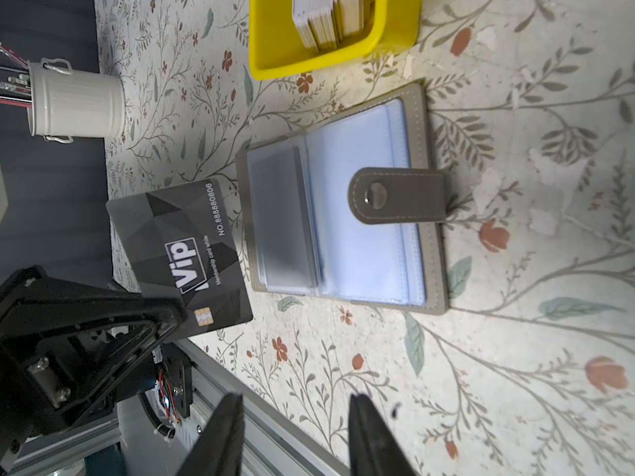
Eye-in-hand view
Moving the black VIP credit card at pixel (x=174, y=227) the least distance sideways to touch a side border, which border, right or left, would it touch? left
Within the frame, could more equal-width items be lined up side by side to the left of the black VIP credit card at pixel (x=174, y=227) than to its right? no
